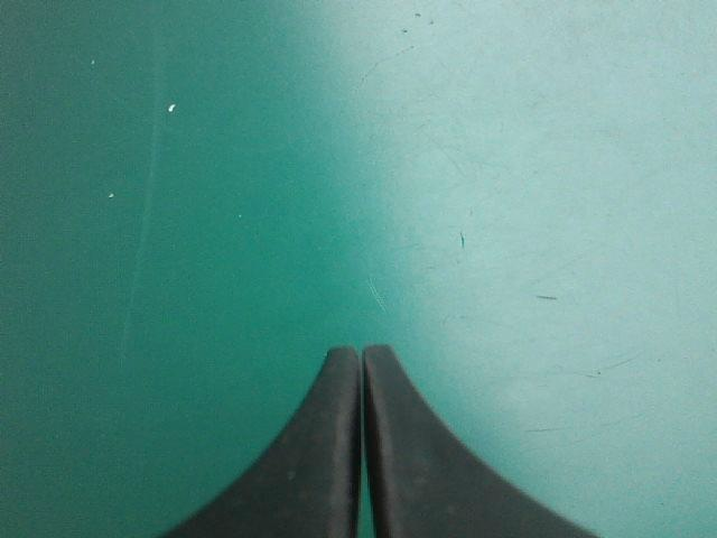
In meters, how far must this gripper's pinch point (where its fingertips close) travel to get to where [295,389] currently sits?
0.174

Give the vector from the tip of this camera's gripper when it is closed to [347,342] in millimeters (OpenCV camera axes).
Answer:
(-5, 21, 167)

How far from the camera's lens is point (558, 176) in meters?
0.294

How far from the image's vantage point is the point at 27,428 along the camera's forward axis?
0.306 m

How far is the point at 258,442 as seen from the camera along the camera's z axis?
0.280m

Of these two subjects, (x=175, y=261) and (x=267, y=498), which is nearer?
(x=267, y=498)

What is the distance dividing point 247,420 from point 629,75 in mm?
274

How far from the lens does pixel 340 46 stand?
0.345 m

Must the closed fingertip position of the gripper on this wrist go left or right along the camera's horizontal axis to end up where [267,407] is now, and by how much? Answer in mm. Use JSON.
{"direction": "left", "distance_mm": 46}

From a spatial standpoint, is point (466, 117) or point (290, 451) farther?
point (466, 117)

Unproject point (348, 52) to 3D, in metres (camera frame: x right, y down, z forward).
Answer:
(-0.003, -0.117, 0.342)

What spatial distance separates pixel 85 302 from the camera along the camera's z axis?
0.323 metres

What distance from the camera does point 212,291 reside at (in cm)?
31.0

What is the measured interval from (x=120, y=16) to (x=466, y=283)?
0.298 m

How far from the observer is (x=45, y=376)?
31.4cm

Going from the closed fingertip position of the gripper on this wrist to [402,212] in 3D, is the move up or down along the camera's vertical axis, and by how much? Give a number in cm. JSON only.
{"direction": "up", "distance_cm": 4.8}

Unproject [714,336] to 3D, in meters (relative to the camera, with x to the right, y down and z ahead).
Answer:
(0.165, 0.044, 0.257)

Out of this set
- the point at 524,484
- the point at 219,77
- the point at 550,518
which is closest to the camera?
the point at 550,518

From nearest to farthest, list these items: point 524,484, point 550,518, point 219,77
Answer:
1. point 550,518
2. point 524,484
3. point 219,77

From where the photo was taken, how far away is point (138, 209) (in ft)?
1.101

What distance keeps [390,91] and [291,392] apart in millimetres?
181

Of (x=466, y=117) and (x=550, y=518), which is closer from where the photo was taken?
(x=550, y=518)

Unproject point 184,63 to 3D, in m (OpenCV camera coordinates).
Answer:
(-0.110, -0.116, 0.363)

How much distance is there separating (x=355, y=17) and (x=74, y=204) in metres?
0.210

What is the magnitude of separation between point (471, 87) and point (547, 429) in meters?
0.187

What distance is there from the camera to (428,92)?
1.062 feet

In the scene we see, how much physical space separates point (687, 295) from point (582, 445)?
3.42 inches
